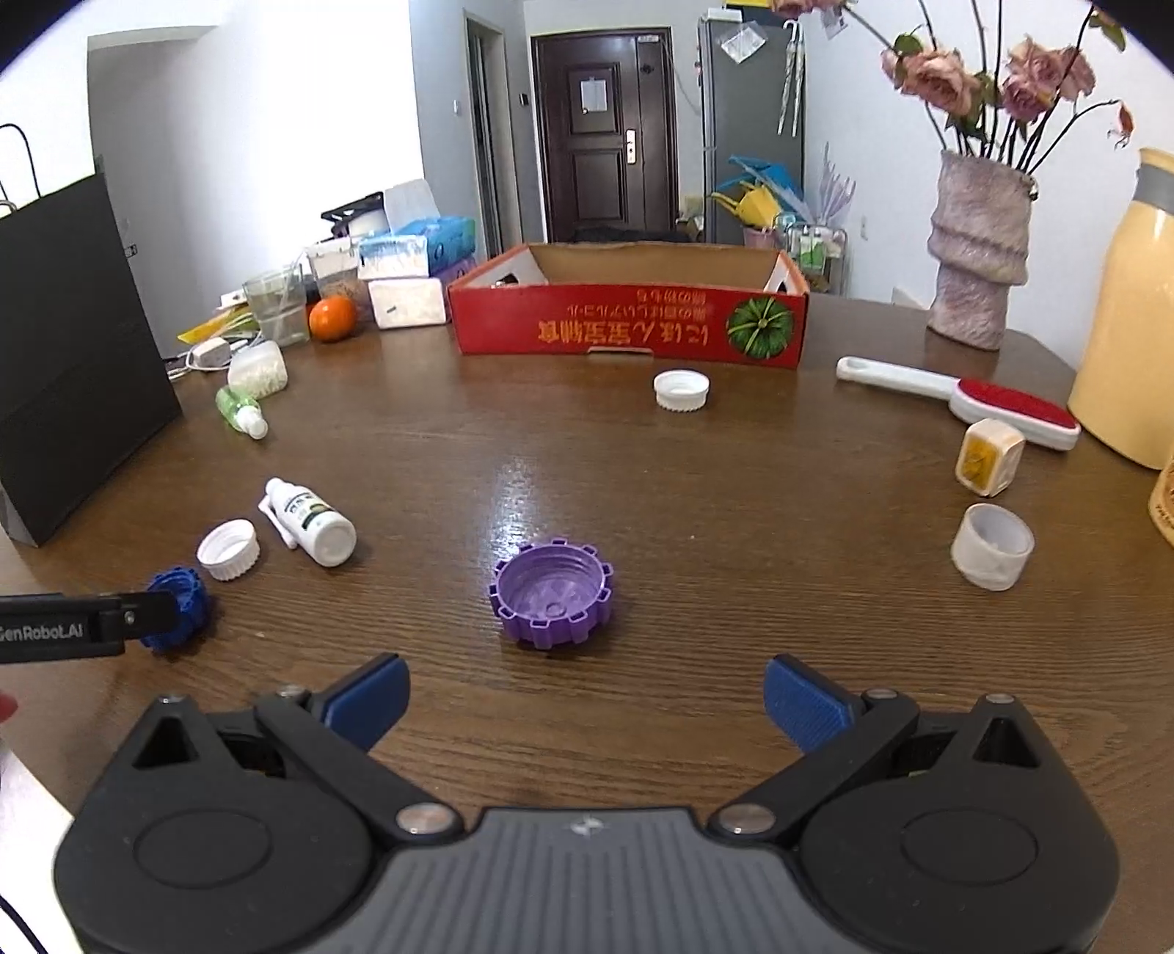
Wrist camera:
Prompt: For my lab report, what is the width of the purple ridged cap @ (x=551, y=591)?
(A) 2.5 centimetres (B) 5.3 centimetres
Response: (B) 5.3 centimetres

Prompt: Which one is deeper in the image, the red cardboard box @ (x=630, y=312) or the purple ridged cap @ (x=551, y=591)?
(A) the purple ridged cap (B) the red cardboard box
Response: (B) the red cardboard box

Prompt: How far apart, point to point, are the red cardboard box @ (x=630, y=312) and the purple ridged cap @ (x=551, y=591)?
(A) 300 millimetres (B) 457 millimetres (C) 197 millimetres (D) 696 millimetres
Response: (A) 300 millimetres

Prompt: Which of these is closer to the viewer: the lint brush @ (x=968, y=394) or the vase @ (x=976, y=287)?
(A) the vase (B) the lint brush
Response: (B) the lint brush

